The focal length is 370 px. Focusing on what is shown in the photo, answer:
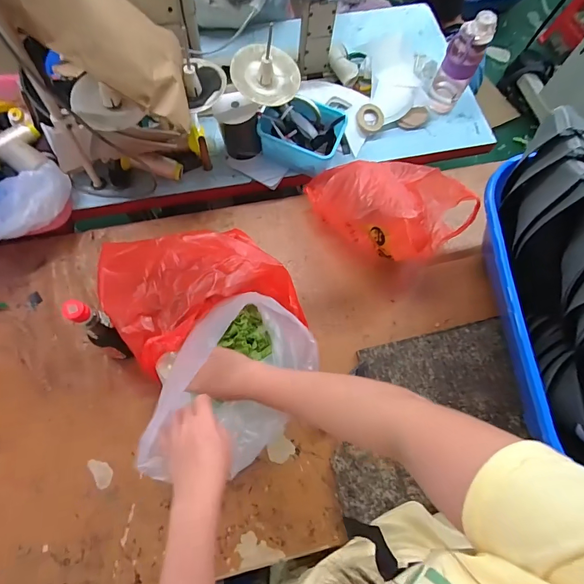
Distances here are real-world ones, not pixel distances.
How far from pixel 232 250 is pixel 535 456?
1.620ft

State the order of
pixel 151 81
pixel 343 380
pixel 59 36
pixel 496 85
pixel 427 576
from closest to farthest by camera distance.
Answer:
pixel 427 576 → pixel 343 380 → pixel 59 36 → pixel 151 81 → pixel 496 85

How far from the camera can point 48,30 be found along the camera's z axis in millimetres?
450

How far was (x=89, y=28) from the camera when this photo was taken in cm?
48.0

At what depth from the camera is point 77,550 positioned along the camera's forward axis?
0.599 metres

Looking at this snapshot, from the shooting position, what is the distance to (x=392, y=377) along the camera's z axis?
0.717 m

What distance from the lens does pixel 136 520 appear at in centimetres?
62.1

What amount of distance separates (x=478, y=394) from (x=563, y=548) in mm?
555

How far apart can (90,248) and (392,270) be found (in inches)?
25.57

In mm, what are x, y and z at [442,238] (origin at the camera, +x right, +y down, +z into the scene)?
(327, -117, 805)

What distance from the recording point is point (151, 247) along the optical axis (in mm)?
620

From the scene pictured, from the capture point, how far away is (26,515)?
0.610 meters

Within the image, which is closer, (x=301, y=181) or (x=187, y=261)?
(x=187, y=261)

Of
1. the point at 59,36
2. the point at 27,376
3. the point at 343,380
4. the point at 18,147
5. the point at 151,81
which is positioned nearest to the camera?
the point at 343,380

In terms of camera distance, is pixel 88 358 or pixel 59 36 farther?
pixel 88 358

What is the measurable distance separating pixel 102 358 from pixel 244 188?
457 mm

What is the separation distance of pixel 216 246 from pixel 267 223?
24.0 cm

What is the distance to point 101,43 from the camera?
0.495m

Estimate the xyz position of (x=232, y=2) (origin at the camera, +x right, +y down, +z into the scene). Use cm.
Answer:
(-14.0, -68.0, 86.2)

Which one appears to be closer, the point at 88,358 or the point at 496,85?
the point at 88,358

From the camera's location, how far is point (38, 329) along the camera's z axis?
71.6 cm

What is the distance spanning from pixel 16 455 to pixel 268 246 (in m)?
0.610

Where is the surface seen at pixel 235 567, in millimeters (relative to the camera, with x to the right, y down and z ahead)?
(-93, 452, 601)
